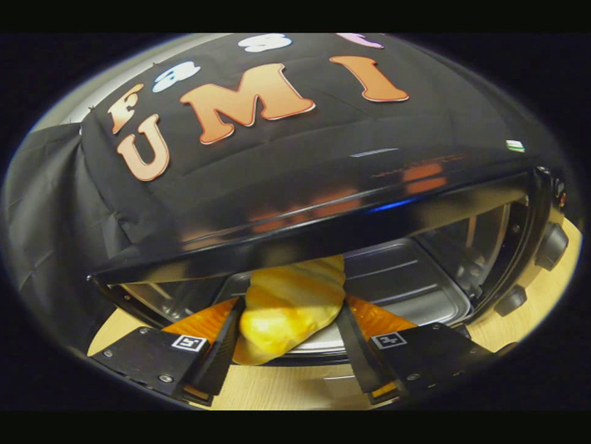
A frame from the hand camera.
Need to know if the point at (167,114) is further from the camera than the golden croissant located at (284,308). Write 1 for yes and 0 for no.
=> 1
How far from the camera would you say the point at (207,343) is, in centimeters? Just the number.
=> 7.0
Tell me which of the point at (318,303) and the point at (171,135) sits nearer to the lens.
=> point at (318,303)
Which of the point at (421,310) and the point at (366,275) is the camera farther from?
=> point at (366,275)
